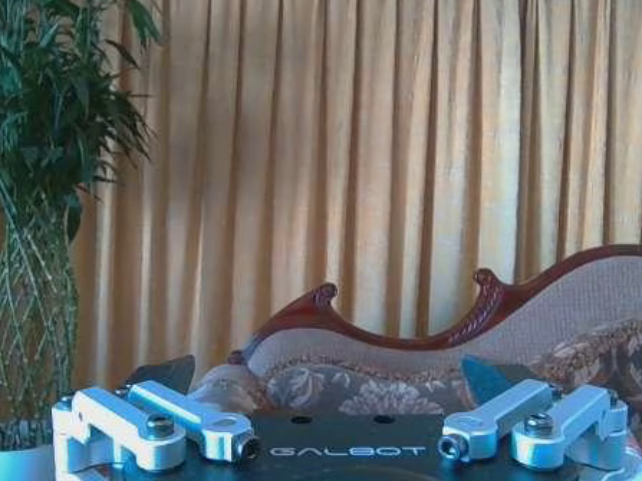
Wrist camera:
Estimate how far from the lens point [17, 33] is. [m] Round it.
=> 1.8 meters
For this image, determine the depth of point [504, 208]. [m] Round it.
=> 2.5 meters
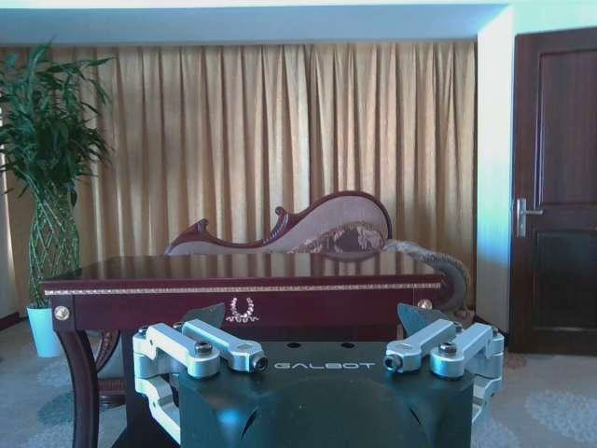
Estimate how far from the lens point [561, 158] is. [m] Round it.
=> 2.2 meters
For this image, determine the depth of point [487, 269]. [m] Round it.
=> 2.7 meters
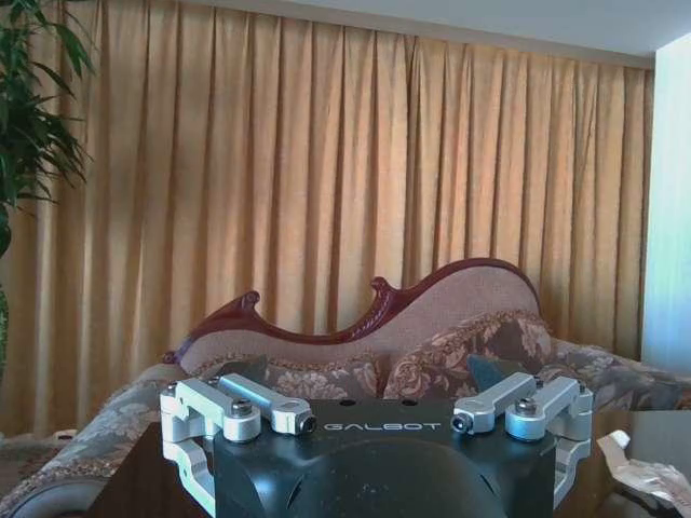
Estimate how far from the lens point [659, 106] is. [m] Round it.
=> 2.3 meters
For this image, determine the depth of point [569, 81]. [m] Round it.
=> 2.7 meters
